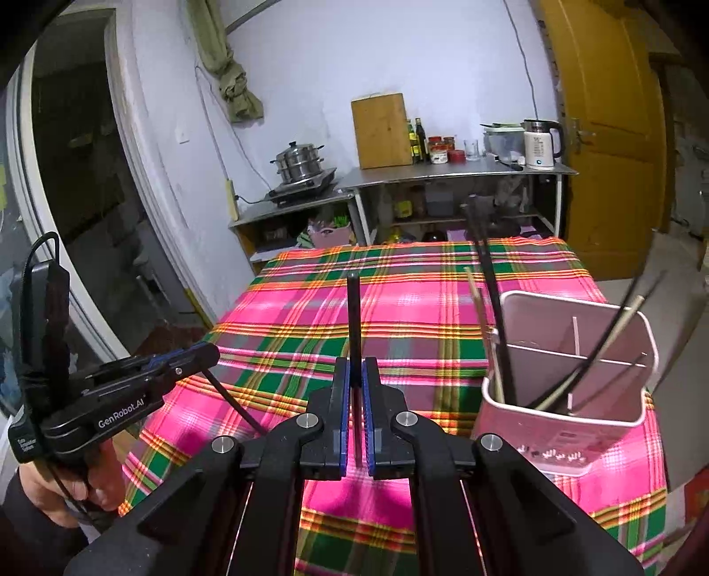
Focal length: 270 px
Camera-to-point at (306, 190) range?
A: 1.259 m
B: 0.655 m

A

Could you estimate how far the point at (264, 117) is from the camera?
A: 2.459 m
B: 1.417 m

B

Calculate the distance from the point at (574, 227) to the point at (182, 458).
A: 4.991 m
B: 2.950 m
C: 1.744 m

C

